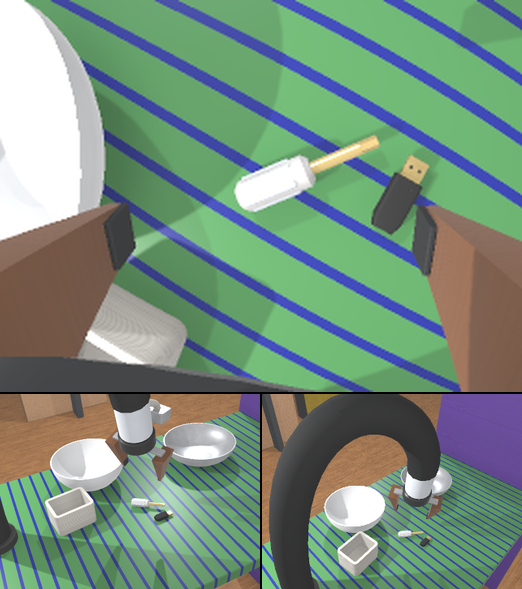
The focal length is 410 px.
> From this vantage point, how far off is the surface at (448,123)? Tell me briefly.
The surface at (448,123) sits 8.1 in from the camera.
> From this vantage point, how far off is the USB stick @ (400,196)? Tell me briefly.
The USB stick @ (400,196) sits 8.2 in from the camera.
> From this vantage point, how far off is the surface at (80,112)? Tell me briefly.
The surface at (80,112) sits 6.7 in from the camera.
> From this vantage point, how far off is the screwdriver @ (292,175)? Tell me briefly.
The screwdriver @ (292,175) sits 8.2 in from the camera.
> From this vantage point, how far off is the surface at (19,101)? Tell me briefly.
The surface at (19,101) sits 9.9 in from the camera.
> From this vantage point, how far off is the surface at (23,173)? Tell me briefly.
The surface at (23,173) sits 10.2 in from the camera.
